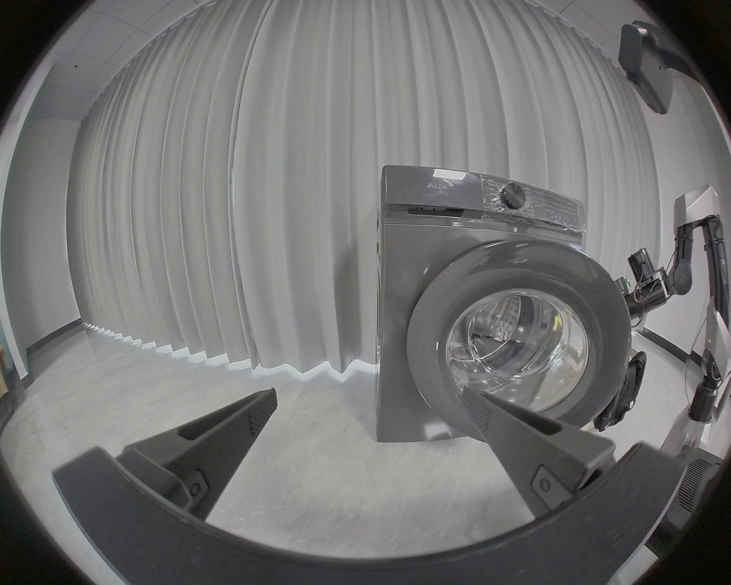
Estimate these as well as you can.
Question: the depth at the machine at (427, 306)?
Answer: about 41.4 cm

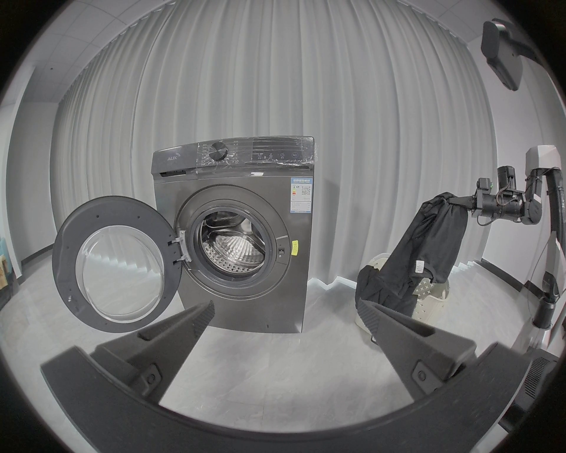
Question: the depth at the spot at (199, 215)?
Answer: about 50.7 cm

